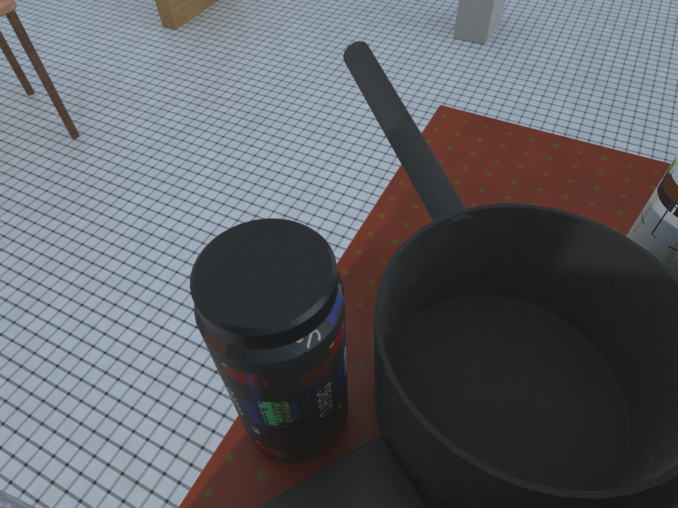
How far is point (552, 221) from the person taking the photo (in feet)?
1.025

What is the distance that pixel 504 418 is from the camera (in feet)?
1.044

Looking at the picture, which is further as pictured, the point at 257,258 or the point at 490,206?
the point at 490,206

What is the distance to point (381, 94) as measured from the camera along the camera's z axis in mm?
359

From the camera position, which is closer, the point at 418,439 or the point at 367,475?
the point at 418,439

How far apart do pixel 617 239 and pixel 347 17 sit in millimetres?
2225

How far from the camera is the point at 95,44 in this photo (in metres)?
2.163

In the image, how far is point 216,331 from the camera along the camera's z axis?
20.1 cm

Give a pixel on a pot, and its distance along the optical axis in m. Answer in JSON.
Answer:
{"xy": [518, 345], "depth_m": 0.351}

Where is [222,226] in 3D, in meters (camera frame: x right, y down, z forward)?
(-0.339, -0.081, 1.457)

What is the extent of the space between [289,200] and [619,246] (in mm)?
1270

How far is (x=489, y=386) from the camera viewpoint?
13.07 inches

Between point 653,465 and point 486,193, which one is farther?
point 486,193

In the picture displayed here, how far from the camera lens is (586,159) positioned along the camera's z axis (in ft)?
1.579

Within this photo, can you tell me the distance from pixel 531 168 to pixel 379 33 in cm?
188.8

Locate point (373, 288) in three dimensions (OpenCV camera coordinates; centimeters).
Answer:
(2.7, 2.7, 39.1)

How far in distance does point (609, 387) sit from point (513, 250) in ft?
0.355

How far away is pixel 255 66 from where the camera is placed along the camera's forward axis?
79.14 inches
